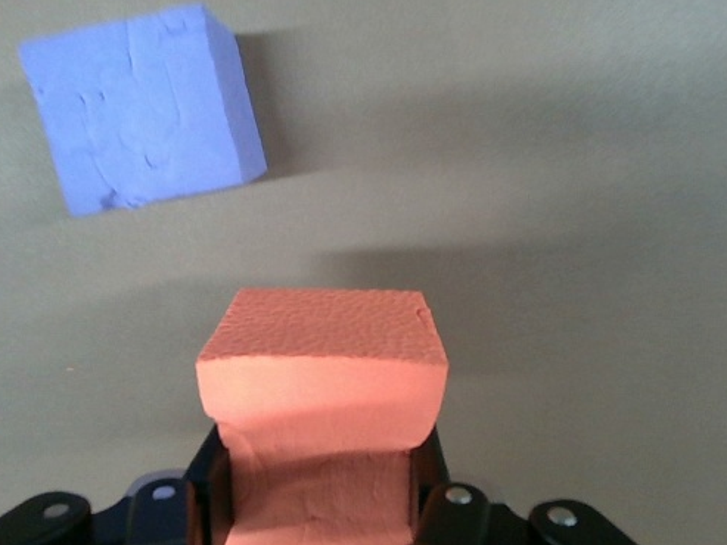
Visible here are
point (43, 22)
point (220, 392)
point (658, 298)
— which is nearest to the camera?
point (220, 392)

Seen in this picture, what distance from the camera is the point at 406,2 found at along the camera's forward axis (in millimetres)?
232

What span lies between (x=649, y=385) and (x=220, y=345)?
228 millimetres

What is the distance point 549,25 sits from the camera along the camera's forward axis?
9.29 inches

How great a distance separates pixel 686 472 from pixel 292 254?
22.8 cm

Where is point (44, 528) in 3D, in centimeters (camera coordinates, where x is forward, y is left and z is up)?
(10.3, 5.7, -4.6)

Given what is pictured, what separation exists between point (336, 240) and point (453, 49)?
9.6cm

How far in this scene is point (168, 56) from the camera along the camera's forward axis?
18.1 centimetres

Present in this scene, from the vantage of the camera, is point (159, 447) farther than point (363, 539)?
Yes

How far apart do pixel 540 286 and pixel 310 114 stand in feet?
0.429

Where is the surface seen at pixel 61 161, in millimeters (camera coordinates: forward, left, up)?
(188, 101, 37)

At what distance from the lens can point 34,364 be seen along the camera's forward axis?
270 mm

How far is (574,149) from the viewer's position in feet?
0.819

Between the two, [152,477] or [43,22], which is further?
[152,477]

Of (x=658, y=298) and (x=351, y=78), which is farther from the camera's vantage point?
(x=658, y=298)

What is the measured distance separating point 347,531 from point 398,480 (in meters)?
0.018

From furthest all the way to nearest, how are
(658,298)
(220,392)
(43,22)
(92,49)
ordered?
1. (658,298)
2. (43,22)
3. (92,49)
4. (220,392)

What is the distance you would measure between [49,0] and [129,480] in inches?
8.81

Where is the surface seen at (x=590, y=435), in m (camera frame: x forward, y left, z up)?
(0.286, -0.113, -0.081)

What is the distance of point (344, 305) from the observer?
16.9 cm

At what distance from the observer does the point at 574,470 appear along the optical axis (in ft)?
0.956

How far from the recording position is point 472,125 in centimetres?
24.6

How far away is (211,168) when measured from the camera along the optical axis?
0.191m
